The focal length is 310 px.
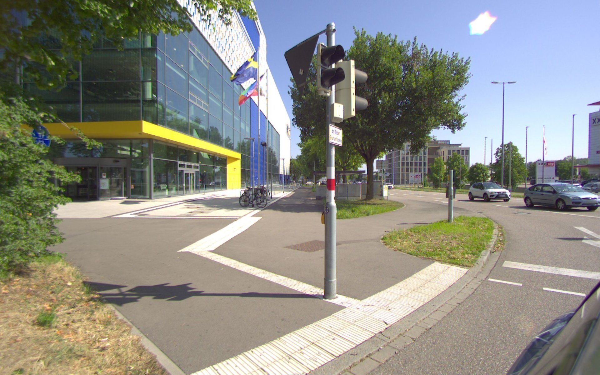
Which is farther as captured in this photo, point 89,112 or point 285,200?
point 89,112

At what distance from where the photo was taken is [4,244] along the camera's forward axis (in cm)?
421

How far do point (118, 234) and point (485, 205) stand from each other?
21088 mm

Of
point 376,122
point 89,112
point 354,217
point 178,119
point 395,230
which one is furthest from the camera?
point 178,119

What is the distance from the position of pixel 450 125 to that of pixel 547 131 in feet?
150

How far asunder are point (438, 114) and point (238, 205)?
13307mm

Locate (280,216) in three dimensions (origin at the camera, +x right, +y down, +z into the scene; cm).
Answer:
(-75, 145, 1453)

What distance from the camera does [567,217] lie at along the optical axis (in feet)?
42.9

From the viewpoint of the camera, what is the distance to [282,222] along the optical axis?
12.1 meters

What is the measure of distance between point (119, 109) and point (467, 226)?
1428 inches

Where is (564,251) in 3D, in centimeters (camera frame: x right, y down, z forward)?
(595, 144, 687)

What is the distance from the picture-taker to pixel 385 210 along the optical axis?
51.4 ft

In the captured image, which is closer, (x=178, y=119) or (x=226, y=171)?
(x=226, y=171)

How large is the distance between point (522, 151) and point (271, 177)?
196 feet

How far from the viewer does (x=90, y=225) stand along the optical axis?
12.1 meters

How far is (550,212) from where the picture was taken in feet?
49.5

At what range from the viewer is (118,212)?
1586 cm

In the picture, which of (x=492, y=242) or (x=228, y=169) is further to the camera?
(x=228, y=169)

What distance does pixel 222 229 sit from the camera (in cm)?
1076

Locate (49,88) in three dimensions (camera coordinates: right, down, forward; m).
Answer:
(-4.68, -1.74, 5.88)

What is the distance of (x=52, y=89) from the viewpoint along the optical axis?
5880 mm

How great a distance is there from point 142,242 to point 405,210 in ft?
39.0

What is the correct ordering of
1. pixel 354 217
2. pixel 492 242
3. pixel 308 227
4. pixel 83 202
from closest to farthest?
pixel 492 242, pixel 308 227, pixel 354 217, pixel 83 202
